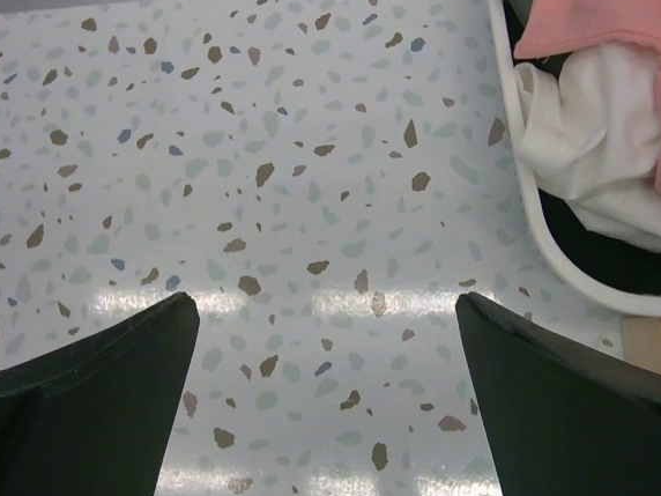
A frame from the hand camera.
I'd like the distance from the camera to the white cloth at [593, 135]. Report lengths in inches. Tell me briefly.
Around 9.9 inches.

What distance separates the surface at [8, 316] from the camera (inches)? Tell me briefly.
Somewhere near 16.4 inches.

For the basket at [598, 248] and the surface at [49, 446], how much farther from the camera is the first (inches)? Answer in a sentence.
Depth difference is 9.4 inches.

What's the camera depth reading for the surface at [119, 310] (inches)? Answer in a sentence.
I'd say 15.9 inches.

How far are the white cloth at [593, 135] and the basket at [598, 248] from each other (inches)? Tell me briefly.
3.8 inches

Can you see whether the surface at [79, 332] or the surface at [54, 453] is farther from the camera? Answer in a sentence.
The more distant is the surface at [79, 332].

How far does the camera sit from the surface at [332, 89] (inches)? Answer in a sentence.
The camera is 16.7 inches from the surface at [332, 89].

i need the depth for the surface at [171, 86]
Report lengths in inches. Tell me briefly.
About 17.5 inches from the camera.

